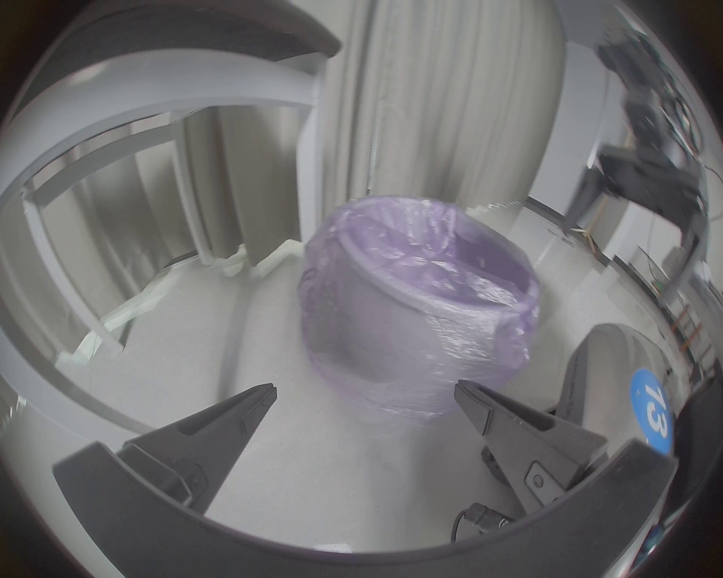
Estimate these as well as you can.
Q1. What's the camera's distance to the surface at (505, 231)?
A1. 91.9 centimetres

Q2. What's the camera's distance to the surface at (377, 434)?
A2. 24.9 centimetres

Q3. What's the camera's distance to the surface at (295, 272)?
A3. 49.2 centimetres

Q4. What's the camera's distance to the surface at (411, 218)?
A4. 28.7 centimetres

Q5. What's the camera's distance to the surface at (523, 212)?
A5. 134.0 centimetres

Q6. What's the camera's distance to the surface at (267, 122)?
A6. 30.4 centimetres

